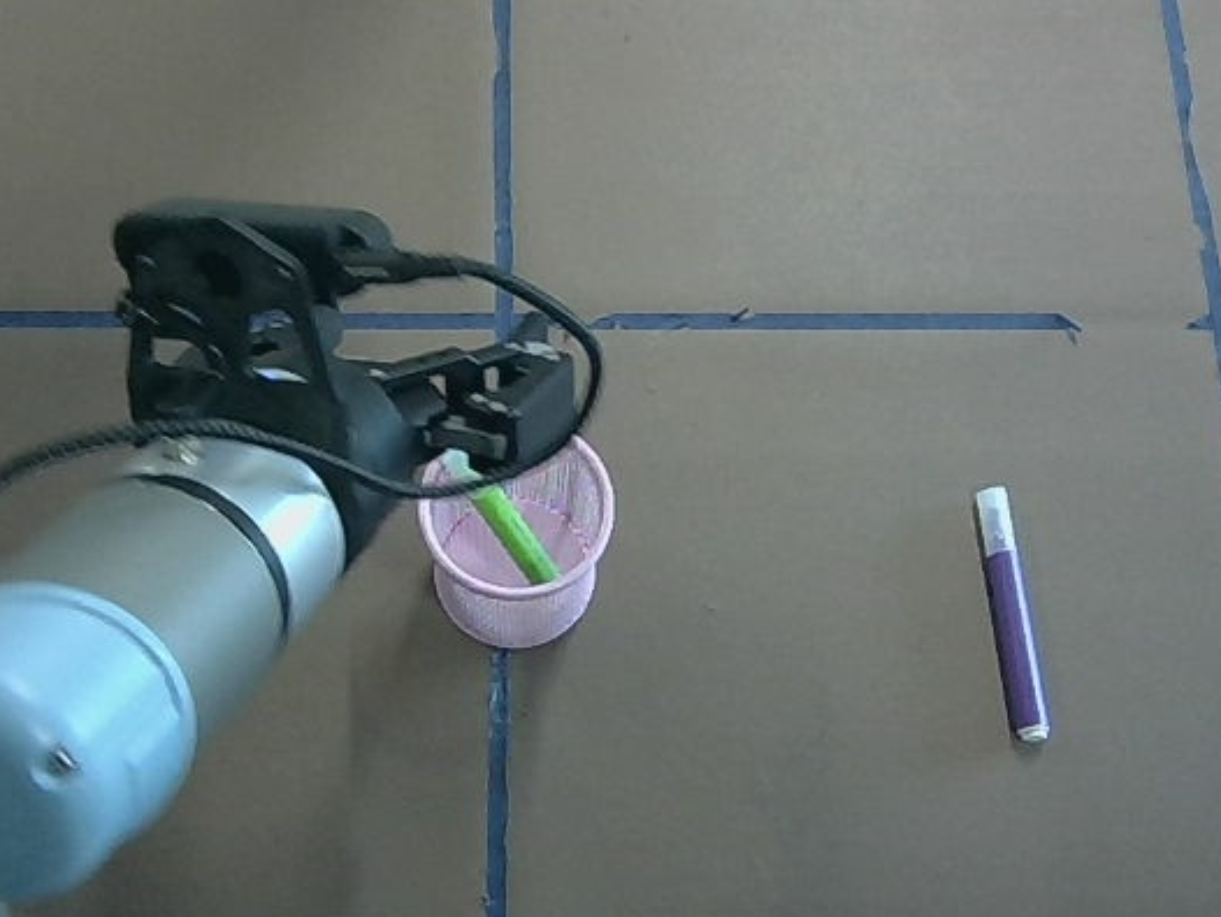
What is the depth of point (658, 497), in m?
0.86
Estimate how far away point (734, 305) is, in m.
0.90
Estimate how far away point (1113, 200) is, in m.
0.93
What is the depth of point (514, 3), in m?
0.97
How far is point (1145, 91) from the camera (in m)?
0.95
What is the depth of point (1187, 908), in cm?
78.9
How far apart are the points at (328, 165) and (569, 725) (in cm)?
35.4
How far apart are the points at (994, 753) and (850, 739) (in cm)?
7.2
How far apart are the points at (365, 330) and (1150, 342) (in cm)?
43.3
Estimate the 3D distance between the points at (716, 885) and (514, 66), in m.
0.48
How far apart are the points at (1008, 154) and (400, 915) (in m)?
0.55
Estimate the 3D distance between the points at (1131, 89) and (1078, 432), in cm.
22.5
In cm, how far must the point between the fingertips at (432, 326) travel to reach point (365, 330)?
22.9
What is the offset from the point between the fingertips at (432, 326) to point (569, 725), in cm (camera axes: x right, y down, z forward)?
6.0, 18.5, 14.8
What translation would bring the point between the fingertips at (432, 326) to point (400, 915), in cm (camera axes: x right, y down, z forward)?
-2.3, 27.2, 11.3
